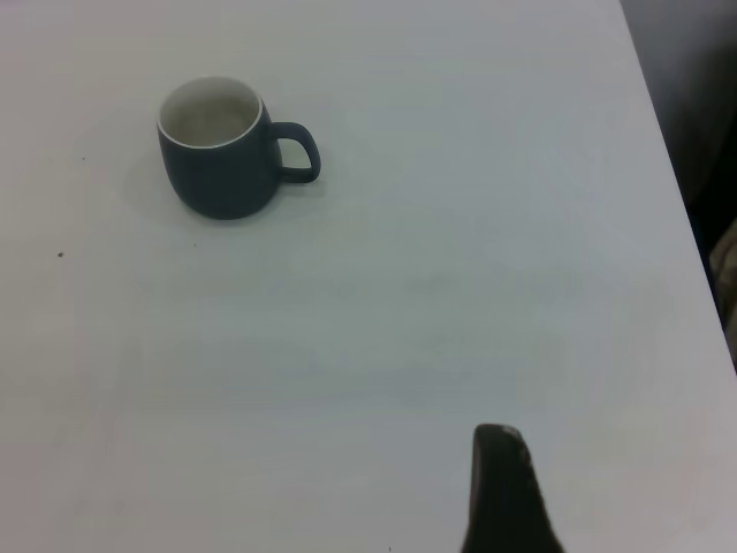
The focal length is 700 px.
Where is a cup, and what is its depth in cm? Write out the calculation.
Location: (238, 144)
Endpoints: (197, 79), (265, 203)
Size in the image = √((265 − 197)² + (203 − 79)²) = 141 px
Real size ≈ 11.3 cm
Depth = focal length × real size / size in the image = 700 × 11.3 / 141 = 56.1 cm
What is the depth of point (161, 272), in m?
0.564
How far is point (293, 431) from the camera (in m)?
0.488
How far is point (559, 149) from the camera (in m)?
0.627
